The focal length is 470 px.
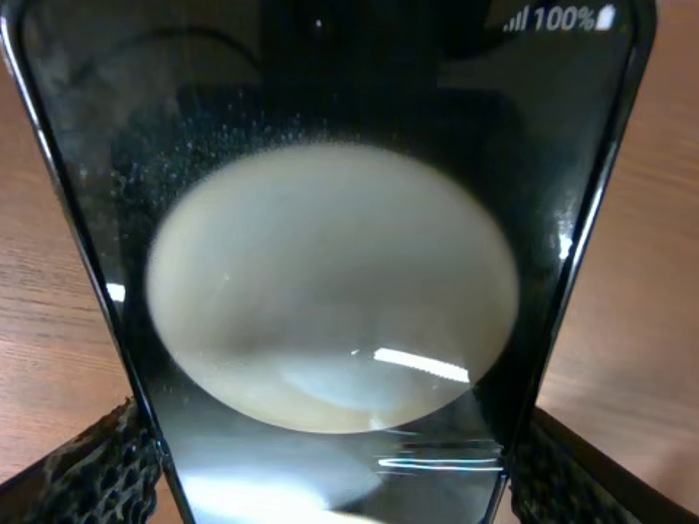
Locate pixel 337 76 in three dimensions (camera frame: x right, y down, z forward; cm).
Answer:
(-0.2, -2.5, 6.3)

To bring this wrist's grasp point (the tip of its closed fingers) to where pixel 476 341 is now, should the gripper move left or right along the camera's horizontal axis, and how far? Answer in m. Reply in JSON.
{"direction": "right", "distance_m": 0.024}

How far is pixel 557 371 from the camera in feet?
1.04

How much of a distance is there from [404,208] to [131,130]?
0.04 metres

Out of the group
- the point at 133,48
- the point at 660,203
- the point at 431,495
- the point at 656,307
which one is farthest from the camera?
the point at 656,307

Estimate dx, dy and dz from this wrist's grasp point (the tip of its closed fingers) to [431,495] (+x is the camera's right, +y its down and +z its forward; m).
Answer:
(0.020, 0.017, 0.007)

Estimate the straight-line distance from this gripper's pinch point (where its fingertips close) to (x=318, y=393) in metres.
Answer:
0.01

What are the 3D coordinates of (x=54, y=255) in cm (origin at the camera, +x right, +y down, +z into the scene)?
(-16.6, -0.4, 26.3)

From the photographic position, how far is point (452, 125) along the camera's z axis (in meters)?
0.07

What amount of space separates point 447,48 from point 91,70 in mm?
47

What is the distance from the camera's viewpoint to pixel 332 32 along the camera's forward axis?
6.0 cm

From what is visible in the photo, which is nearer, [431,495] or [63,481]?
[63,481]

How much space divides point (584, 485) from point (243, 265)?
6.1cm

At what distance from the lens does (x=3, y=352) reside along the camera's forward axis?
277 millimetres

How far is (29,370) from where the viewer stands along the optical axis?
282 mm

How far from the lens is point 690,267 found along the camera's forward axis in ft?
0.99

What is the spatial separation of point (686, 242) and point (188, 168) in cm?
32.7

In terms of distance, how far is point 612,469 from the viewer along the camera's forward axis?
0.07 meters

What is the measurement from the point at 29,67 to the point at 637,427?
0.40m

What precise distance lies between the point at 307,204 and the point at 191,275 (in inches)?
0.87

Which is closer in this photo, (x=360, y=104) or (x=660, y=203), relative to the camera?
(x=360, y=104)

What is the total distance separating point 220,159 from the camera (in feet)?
0.22

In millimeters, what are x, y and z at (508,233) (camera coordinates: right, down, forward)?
(24, -4, 72)

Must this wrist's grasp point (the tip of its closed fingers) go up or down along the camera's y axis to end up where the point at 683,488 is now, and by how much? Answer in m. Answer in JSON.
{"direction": "down", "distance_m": 0.138}

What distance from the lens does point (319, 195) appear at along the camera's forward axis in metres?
0.07

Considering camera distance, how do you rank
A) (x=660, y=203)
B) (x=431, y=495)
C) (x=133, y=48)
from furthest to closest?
(x=660, y=203) > (x=431, y=495) > (x=133, y=48)

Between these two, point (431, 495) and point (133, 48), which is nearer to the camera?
point (133, 48)
